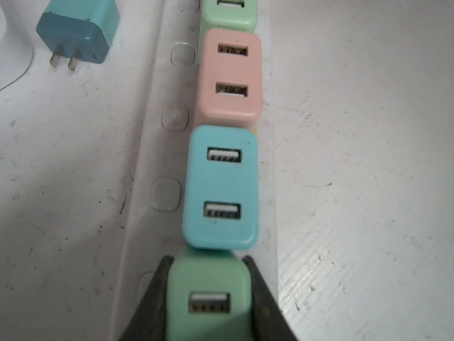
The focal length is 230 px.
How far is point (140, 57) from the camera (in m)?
0.179
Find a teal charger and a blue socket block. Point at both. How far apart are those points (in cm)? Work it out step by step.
Teal charger: at (76, 26), depth ≈ 15.4 cm
Blue socket block: at (221, 185), depth ≈ 8.1 cm
Gap across the image ≈ 12.8 cm
Depth gap = 15.4 − 8.1 = 7.3 cm
Total distance = √(gap across the image² + depth gap²) = √(12.8² + 7.3²) = 14.7 cm
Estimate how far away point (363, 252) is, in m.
0.145
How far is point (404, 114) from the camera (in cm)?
17.8
